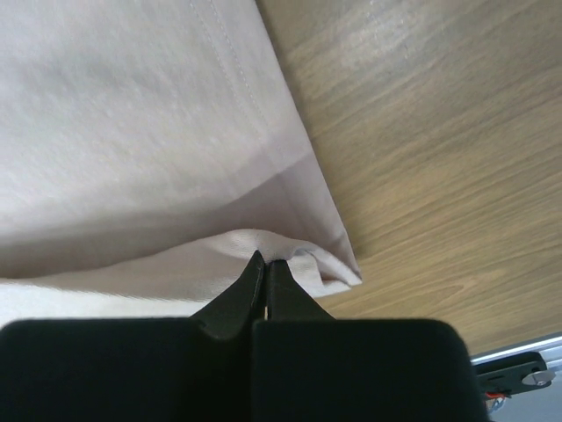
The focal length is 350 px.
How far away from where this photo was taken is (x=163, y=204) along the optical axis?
18.8 cm

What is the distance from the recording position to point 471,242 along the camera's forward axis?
21.5 centimetres

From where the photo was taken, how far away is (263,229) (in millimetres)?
202

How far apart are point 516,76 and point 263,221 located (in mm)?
139

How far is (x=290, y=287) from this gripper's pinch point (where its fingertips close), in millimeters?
48

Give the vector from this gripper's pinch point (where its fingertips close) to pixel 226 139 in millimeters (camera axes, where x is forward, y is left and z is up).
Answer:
(14, 21, 54)

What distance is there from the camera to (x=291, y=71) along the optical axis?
0.143 meters

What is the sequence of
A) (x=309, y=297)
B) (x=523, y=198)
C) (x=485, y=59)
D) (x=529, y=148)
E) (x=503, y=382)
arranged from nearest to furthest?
(x=309, y=297) → (x=485, y=59) → (x=529, y=148) → (x=523, y=198) → (x=503, y=382)

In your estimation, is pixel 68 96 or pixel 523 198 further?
pixel 523 198

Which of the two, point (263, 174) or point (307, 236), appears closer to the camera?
point (263, 174)

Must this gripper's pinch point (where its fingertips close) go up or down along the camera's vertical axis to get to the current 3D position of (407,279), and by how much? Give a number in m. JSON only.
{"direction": "down", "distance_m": 0.026}

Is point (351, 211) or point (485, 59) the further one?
point (351, 211)

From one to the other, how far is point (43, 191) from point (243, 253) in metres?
0.112

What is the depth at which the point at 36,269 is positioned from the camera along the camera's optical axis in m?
0.223

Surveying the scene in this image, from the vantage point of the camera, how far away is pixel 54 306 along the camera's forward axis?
25.2cm

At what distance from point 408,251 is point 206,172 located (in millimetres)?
135

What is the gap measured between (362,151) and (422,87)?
39 millimetres

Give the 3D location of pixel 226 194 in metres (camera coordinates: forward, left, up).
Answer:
(0.185, 0.031, 0.010)

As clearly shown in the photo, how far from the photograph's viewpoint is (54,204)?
0.187 m

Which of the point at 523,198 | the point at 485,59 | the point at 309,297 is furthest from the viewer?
the point at 523,198

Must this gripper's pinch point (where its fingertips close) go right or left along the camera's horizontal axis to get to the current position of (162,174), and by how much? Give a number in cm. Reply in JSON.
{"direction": "left", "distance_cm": 5.5}

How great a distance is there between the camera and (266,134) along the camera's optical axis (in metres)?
0.162

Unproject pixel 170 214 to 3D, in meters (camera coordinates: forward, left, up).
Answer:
(0.194, 0.063, -0.001)

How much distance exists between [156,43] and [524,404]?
0.514 metres

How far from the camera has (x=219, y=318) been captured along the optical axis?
0.259 feet

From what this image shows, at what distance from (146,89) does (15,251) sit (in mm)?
147

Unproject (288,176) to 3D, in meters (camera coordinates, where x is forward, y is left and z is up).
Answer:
(0.178, -0.003, 0.019)
